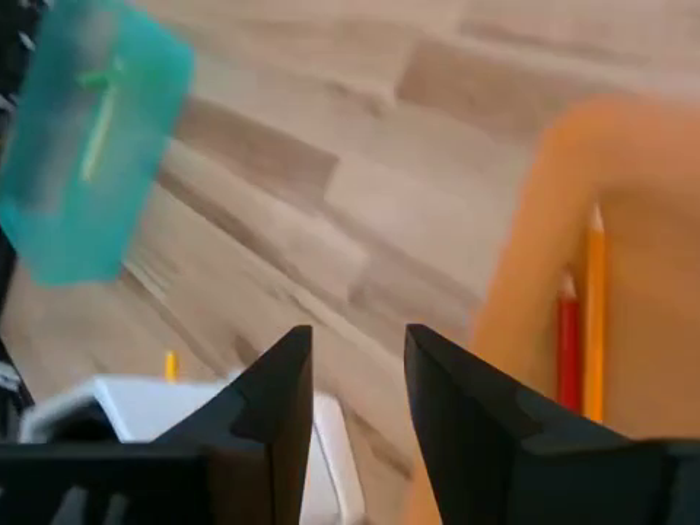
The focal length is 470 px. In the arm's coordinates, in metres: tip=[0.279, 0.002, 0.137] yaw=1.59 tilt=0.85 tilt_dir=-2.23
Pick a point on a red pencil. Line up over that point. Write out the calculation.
Red pencil: pixel (570, 340)
Where the gripper would land: (550, 334)
Gap right in the picture ≈ 0.010 m
Gap up in the picture ≈ -0.002 m
Picture right, in the arm's axes = (cos(yaw), sin(yaw)) = (cos(1.59), sin(1.59)) = (-0.019, 1.000)
Picture up, in the arm's axes = (-sin(yaw), cos(yaw)) = (-1.000, -0.019)
Move = gap right × picture right + gap up × picture up = 0.010 × (-0.019, 1.000) + (-0.002) × (-1.000, -0.019) = (0.002, 0.010) m
New position = tip + move = (0.279, 0.002) + (0.002, 0.010) = (0.281, 0.012) m
Distance to move = √(0.002² + 0.010²) = 0.010 m
Lined up before the move (within 0.02 m)? 0.010 < 0.02, so yes
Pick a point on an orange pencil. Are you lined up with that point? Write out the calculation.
Orange pencil: pixel (595, 309)
Where the gripper would land: (550, 334)
Gap right in the picture ≈ 0.020 m
Gap up in the picture ≈ 0.011 m
Picture right, in the arm's axes = (cos(yaw), sin(yaw)) = (cos(1.59), sin(1.59)) = (-0.019, 1.000)
Picture up, in the arm's axes = (-sin(yaw), cos(yaw)) = (-1.000, -0.019)
Move = gap right × picture right + gap up × picture up = 0.020 × (-0.019, 1.000) + 0.011 × (-1.000, -0.019) = (-0.011, 0.020) m
New position = tip + move = (0.279, 0.002) + (-0.011, 0.020) = (0.268, 0.022) m
Distance to move = √((-0.011)² + 0.020²) = 0.023 m
Lined up (within 0.02 m)? 0.023 ≥ 0.02, so no
